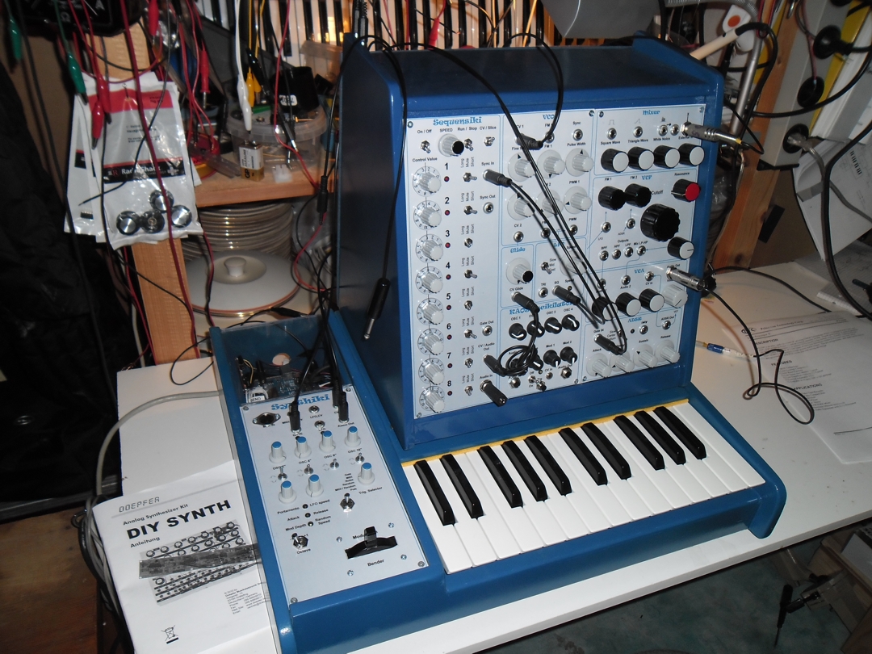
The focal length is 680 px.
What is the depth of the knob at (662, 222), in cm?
68.5
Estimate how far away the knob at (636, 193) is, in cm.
68.8
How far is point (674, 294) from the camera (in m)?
0.741
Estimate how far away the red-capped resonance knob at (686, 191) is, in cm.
69.8
